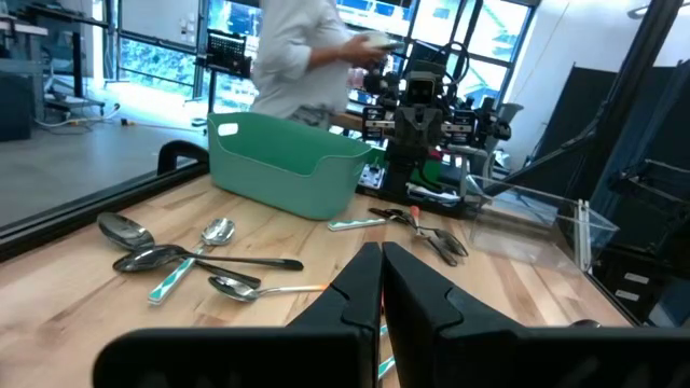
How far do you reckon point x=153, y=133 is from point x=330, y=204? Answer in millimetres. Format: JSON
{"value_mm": 3856}
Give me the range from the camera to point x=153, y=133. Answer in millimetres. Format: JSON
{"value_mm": 3774}
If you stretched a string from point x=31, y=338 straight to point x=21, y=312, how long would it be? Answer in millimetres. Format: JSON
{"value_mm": 36}
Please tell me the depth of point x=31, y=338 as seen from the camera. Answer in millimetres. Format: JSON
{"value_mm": 264}
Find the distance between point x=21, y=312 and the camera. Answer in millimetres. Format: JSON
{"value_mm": 284}
